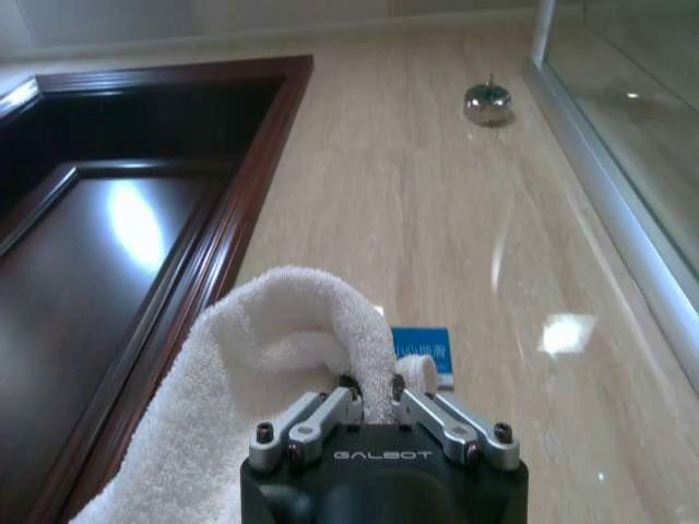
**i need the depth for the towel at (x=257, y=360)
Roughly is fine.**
21 centimetres

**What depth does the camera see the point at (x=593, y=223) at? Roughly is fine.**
51 centimetres

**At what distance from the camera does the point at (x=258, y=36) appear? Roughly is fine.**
117 centimetres

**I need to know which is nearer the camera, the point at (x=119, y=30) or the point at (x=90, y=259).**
the point at (x=90, y=259)

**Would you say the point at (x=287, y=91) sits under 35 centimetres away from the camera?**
no

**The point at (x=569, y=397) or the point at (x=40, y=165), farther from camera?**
the point at (x=40, y=165)

